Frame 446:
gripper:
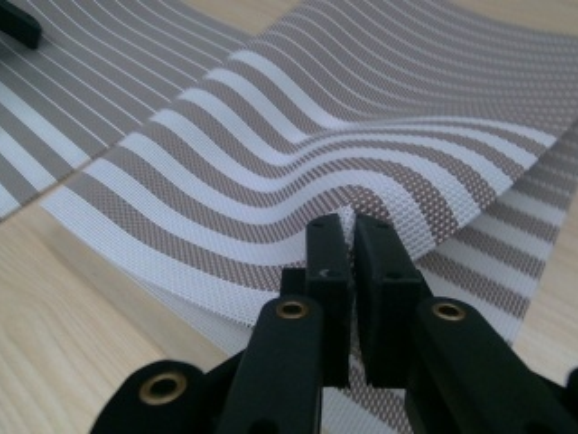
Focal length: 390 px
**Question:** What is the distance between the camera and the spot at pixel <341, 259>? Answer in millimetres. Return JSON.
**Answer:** {"answer_mm": 85}

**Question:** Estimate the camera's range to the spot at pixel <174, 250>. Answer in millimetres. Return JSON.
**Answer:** {"answer_mm": 191}

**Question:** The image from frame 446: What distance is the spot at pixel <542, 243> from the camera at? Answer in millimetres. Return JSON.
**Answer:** {"answer_mm": 183}

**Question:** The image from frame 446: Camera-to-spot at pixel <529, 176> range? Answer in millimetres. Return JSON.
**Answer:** {"answer_mm": 205}

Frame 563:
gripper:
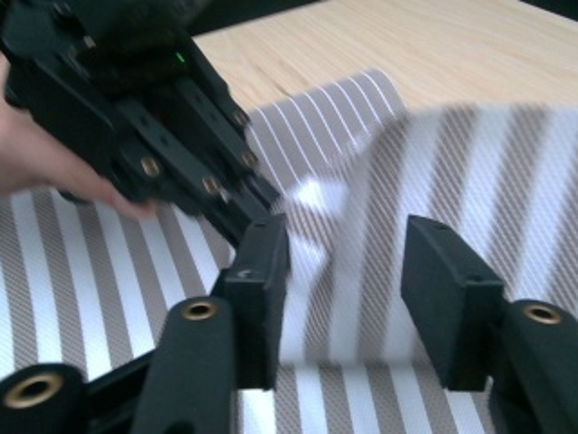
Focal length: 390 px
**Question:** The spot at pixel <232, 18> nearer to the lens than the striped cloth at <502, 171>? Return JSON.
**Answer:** {"answer": false}

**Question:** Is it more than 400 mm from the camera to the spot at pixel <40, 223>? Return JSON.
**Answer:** {"answer": false}

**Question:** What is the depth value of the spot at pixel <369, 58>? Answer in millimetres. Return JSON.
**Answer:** {"answer_mm": 389}

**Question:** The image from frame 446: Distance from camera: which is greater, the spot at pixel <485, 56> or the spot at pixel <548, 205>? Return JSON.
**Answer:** {"answer": "spot at pixel <485, 56>"}

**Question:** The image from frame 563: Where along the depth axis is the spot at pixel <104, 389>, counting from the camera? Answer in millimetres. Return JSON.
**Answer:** {"answer_mm": 63}

